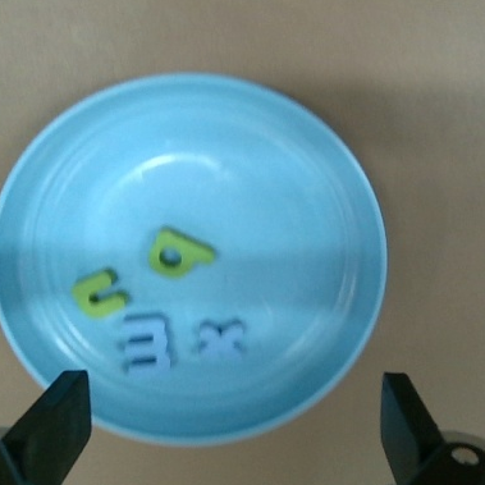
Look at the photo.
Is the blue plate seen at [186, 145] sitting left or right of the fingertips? left
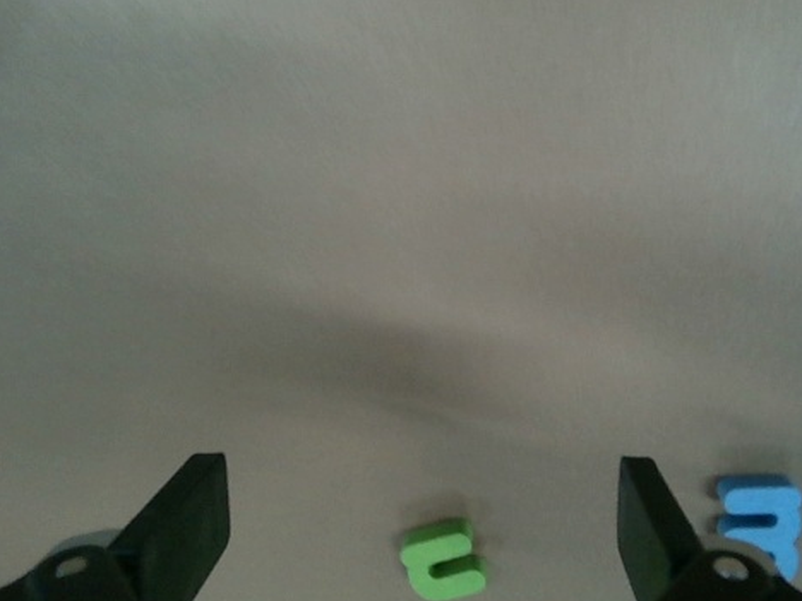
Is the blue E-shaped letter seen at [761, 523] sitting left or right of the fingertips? right
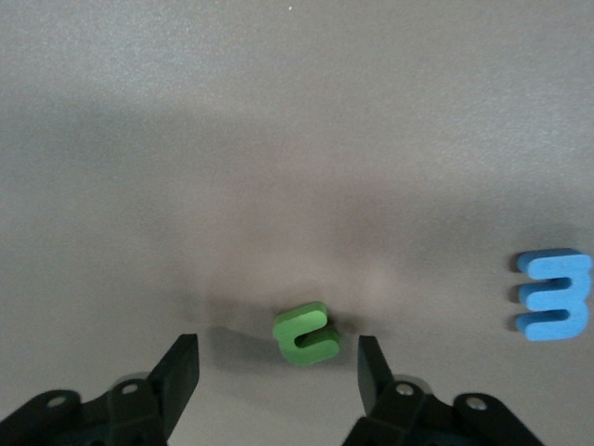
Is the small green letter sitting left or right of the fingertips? right
